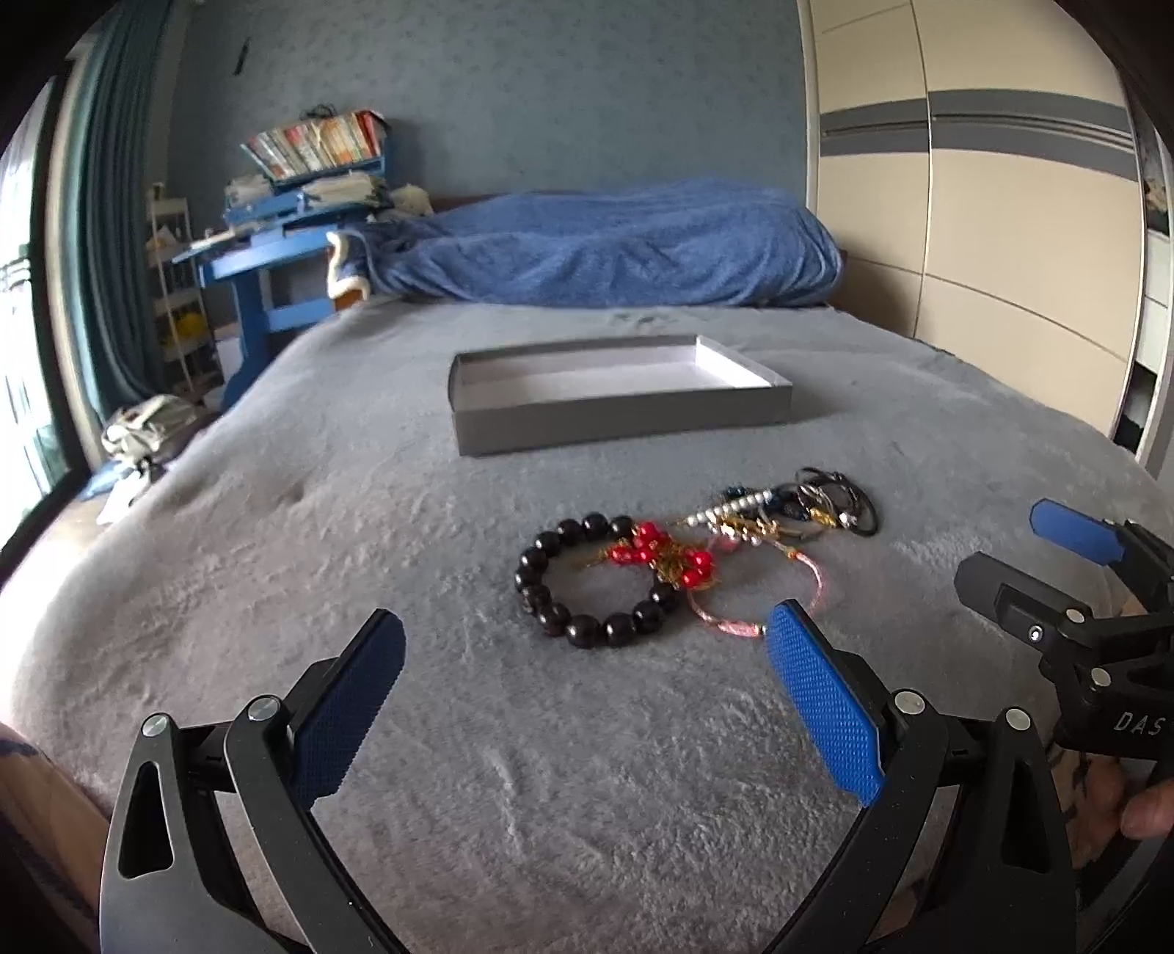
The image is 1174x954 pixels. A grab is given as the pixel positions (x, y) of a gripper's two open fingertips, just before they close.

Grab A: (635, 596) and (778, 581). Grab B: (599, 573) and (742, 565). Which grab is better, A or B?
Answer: B

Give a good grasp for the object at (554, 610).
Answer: [[627, 582], [720, 565]]

